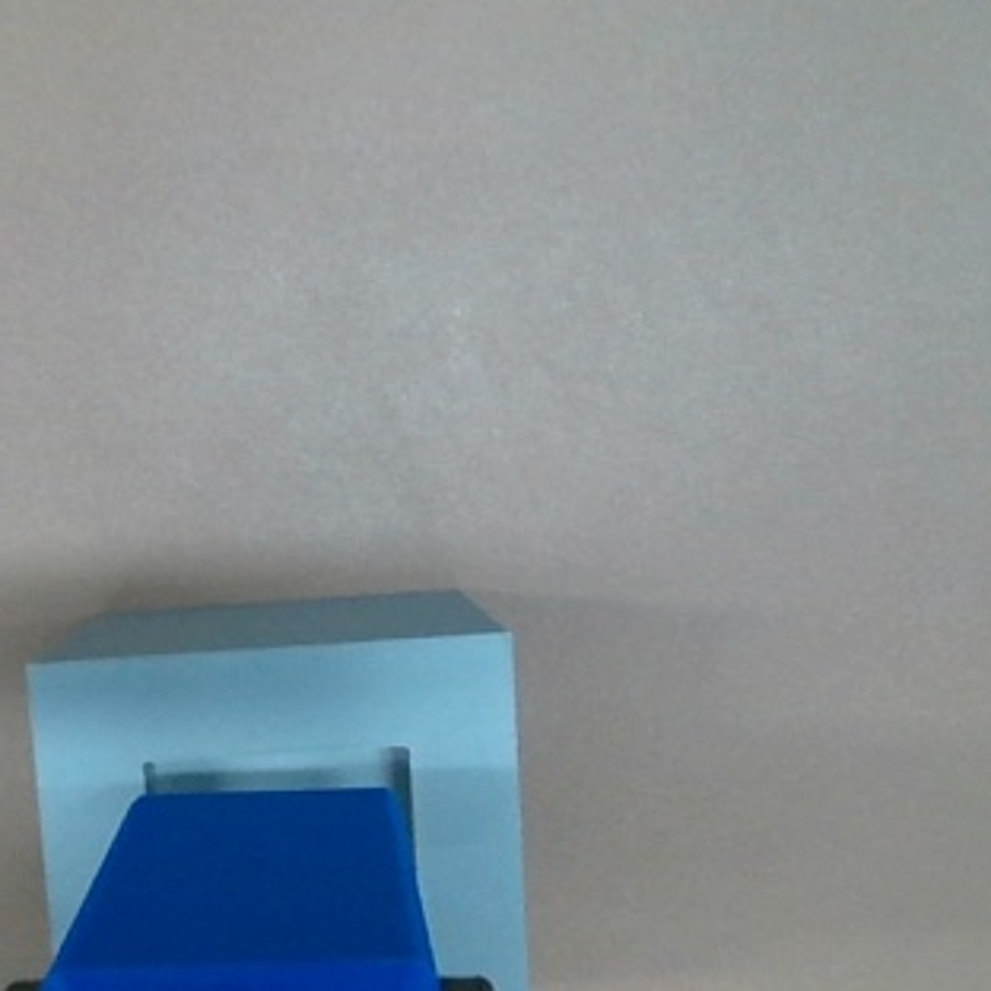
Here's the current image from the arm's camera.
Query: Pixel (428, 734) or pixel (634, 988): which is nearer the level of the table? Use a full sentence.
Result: The one that's lower is pixel (634, 988).
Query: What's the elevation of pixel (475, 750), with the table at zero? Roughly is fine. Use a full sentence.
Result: Relative to the table, the height of pixel (475, 750) is 8 cm.
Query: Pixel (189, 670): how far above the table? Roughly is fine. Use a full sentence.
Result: Pixel (189, 670) is 8 cm above the table.
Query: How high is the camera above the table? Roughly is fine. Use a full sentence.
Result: The camera is 30 cm above the table.
